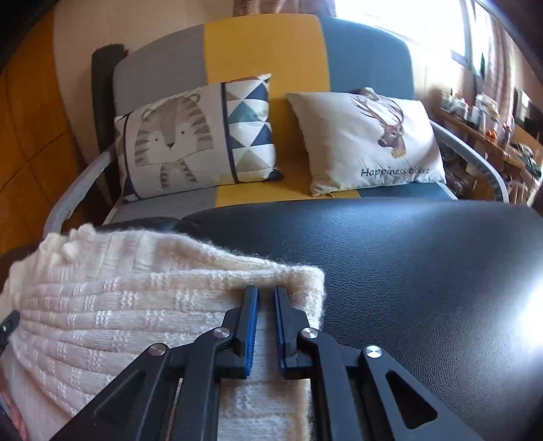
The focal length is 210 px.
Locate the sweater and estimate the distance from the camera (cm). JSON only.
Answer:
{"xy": [102, 305], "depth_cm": 11.0}

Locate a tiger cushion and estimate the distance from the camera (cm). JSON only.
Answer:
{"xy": [190, 136], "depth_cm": 48.5}

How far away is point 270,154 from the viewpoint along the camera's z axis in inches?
21.40

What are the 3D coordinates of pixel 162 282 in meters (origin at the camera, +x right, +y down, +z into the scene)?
(-0.068, 0.030, 0.121)

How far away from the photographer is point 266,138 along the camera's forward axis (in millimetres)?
525

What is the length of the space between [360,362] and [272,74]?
2.246 feet

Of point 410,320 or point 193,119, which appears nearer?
point 410,320

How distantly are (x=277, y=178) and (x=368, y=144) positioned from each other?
27.1cm

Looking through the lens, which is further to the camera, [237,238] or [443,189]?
[443,189]

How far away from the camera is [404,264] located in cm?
15.0

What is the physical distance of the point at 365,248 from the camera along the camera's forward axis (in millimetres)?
165

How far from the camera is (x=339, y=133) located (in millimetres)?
466

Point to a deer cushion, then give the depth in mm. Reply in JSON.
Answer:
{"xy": [370, 136], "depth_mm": 460}

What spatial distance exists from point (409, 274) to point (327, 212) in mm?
98

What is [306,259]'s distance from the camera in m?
0.160

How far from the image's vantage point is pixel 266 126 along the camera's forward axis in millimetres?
519

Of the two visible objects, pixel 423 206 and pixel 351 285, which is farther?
pixel 423 206

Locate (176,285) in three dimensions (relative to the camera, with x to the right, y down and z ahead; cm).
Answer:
(-5.7, 3.1, 12.0)

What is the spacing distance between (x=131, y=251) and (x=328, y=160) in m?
0.478

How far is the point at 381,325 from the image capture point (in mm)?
118

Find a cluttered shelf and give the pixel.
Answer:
(492, 126)
